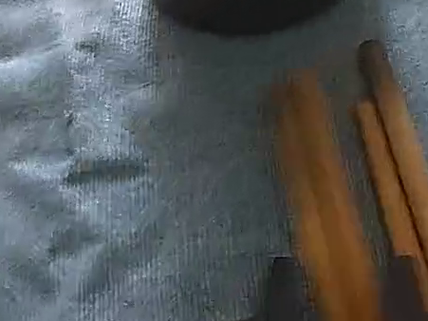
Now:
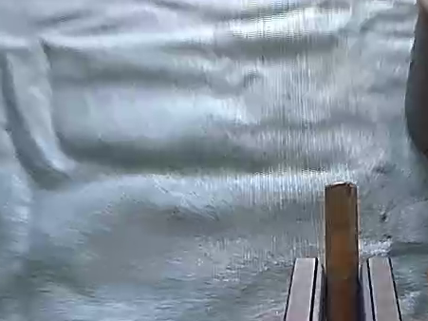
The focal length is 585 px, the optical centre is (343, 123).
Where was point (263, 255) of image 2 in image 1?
out of view
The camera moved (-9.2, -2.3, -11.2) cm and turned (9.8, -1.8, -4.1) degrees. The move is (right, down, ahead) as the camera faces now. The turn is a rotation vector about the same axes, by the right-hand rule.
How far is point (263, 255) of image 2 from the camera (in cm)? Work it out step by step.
In image 1: out of view, so can't triangulate
Depth by eye ≈ 25.0 cm
